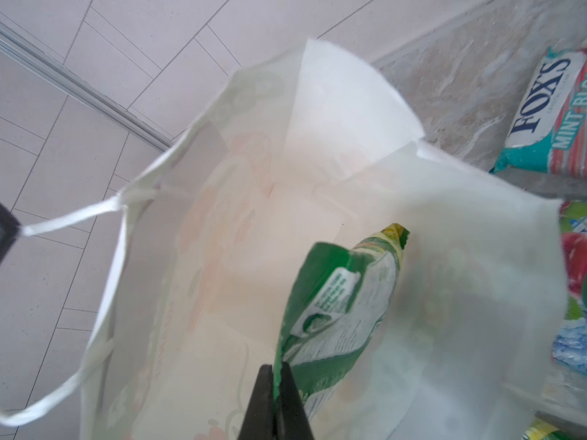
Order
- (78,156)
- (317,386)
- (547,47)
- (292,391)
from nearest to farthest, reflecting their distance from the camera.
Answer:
(292,391) → (317,386) → (547,47) → (78,156)

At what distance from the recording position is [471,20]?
36.8 cm

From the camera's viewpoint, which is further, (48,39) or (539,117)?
(48,39)

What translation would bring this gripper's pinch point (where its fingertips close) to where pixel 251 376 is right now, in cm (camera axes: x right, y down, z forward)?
(-3.2, 8.3, 13.4)

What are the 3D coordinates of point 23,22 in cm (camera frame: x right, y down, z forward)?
(-49.6, -34.0, 43.9)

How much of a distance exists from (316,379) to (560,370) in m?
0.228

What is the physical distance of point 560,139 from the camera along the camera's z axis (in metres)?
0.233

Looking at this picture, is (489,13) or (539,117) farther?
(489,13)

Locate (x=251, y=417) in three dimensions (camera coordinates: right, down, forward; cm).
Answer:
(-1.1, 4.9, 6.2)

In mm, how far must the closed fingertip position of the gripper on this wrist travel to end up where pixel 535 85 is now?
345

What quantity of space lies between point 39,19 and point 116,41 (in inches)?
5.02

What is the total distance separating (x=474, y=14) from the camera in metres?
0.369

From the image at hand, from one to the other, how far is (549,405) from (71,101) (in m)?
0.873

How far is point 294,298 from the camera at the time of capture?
8.6 centimetres

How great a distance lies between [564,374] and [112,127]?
2.777 feet

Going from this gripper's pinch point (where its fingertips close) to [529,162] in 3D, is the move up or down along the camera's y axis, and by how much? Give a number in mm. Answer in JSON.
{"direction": "up", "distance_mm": 104}

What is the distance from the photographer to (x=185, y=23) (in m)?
0.427

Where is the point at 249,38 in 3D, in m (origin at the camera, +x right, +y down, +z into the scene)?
(-0.079, -0.292, 0.441)

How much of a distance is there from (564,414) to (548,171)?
183 mm

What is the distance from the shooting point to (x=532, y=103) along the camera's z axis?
25.9 cm

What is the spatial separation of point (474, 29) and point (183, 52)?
0.461m

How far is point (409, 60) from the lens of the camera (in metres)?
0.404

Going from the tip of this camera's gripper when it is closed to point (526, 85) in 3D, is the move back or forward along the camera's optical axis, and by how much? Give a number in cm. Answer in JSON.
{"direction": "forward", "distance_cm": 20.8}

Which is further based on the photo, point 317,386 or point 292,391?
point 317,386

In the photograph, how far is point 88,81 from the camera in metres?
0.541

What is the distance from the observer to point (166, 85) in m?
0.538

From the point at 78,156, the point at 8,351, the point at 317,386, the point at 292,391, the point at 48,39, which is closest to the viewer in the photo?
the point at 292,391
